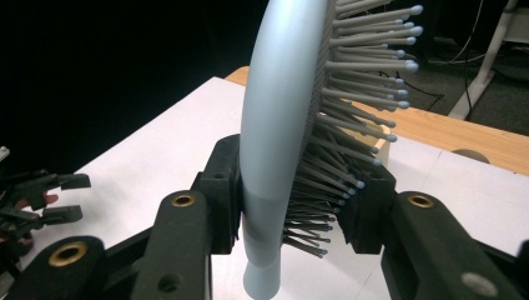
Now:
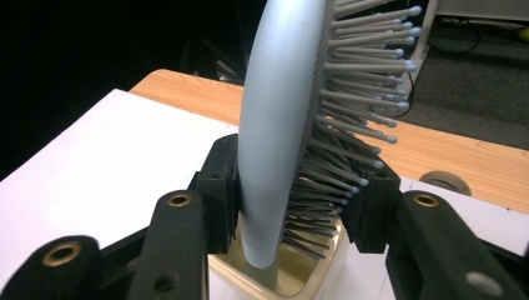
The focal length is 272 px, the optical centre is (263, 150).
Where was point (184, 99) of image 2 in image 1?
hidden
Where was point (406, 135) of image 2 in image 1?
[443, 124]
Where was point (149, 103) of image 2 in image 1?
[240, 88]
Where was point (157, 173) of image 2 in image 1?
hidden
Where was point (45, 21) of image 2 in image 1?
[155, 28]
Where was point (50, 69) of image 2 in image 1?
[151, 65]
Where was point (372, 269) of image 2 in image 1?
hidden
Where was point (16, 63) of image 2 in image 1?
[131, 58]
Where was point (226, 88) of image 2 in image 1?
hidden
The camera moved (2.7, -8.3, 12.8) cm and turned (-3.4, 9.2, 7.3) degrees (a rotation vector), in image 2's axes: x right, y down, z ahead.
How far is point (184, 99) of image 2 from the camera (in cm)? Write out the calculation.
Same point in image 1: hidden, so can't triangulate
Depth ~ 48.4 cm
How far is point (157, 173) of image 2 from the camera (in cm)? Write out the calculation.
Same point in image 1: hidden, so can't triangulate
Depth ~ 35.4 cm
